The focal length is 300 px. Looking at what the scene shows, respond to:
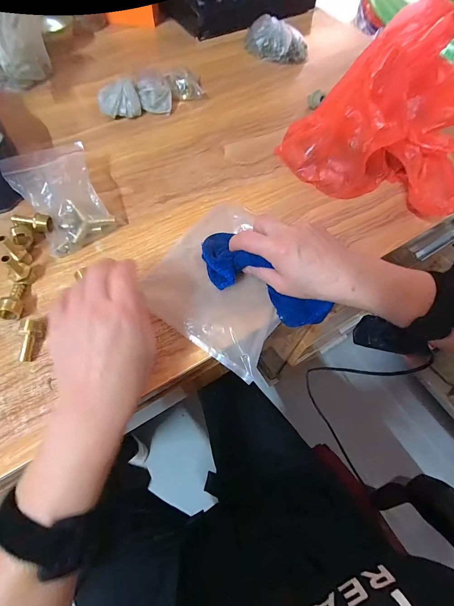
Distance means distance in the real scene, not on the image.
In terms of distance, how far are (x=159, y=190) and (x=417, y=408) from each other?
1072 mm

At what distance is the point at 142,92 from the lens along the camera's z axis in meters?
0.466

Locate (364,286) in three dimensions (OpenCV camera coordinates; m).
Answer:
(0.121, -0.015, 0.265)

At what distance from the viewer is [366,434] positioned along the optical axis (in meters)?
0.966

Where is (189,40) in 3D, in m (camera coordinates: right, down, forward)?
(-0.077, -0.532, 0.610)

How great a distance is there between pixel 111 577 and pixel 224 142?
624 mm

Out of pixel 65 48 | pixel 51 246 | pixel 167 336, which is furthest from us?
pixel 65 48

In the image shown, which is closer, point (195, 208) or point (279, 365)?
point (195, 208)

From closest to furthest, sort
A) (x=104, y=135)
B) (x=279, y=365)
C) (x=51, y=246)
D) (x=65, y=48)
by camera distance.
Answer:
(x=51, y=246) < (x=104, y=135) < (x=65, y=48) < (x=279, y=365)

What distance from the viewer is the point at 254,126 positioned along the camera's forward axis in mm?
469

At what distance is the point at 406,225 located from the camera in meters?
0.385

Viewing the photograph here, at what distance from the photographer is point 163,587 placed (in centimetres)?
37.4

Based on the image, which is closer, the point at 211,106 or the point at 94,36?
the point at 211,106

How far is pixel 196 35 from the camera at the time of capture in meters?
0.596

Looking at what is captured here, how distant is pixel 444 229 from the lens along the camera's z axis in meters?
0.517

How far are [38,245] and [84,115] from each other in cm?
25.6

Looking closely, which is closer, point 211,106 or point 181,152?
point 181,152

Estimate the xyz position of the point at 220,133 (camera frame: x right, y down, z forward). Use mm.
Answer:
(-10, -257, 455)

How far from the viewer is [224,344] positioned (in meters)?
0.287

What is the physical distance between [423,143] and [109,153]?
1.378 ft

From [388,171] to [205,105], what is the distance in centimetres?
30.4

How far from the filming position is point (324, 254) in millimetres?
275

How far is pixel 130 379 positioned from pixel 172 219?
0.752 ft
